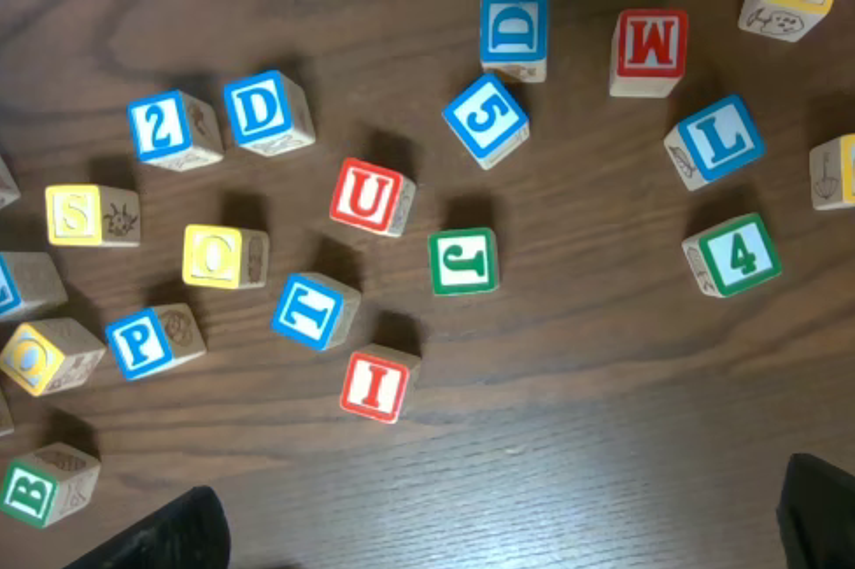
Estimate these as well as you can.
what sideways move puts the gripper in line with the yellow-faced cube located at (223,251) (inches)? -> 5.1 in to the left to line up with the yellow-faced cube located at (223,251).
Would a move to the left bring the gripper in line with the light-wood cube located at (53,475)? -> yep
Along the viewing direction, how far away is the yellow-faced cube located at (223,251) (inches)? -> Somewhere near 11.0 in.
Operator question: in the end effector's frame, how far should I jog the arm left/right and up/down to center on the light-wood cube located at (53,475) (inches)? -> To line the gripper up with the light-wood cube located at (53,475) in its own frame, it should move 9.1 in to the left and 5.3 in down.
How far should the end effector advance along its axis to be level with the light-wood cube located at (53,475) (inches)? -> Around 6.5 in to go.
